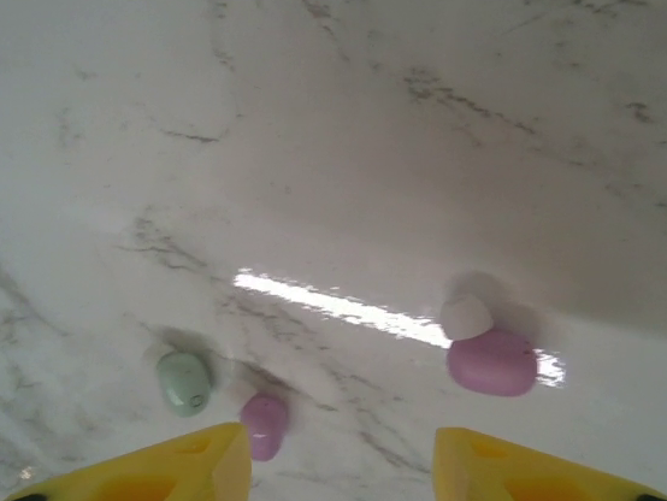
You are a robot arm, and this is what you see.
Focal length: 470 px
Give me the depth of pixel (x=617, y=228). Roughly 0.100 m
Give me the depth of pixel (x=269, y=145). Roughly 0.124 m
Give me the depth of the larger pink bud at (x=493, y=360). Roughly 0.107 m
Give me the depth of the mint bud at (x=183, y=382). Roughly 0.151 m
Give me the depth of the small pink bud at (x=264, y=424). Roughly 0.144 m
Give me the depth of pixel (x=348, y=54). Roughly 0.109 m
